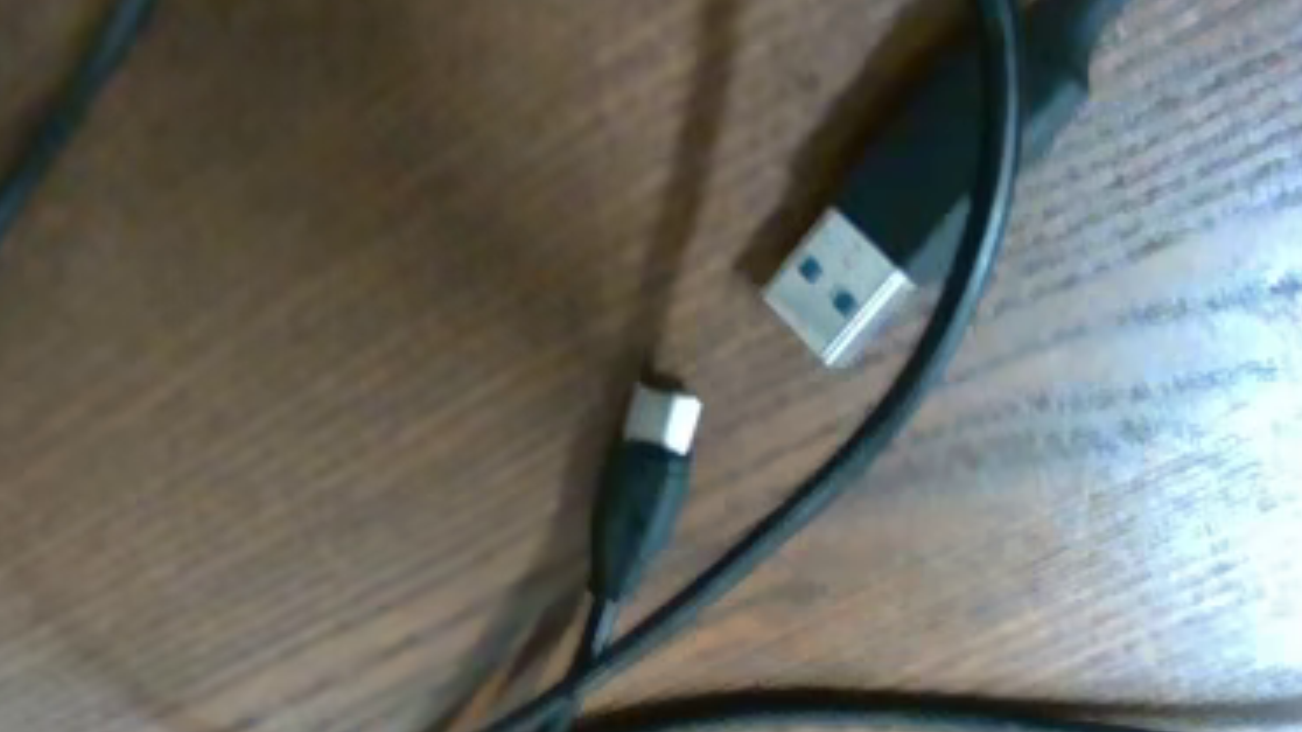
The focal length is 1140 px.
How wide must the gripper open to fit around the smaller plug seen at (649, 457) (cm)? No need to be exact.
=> 1
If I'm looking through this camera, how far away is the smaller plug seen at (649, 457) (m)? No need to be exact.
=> 0.14
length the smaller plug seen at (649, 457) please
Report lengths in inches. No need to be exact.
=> 1
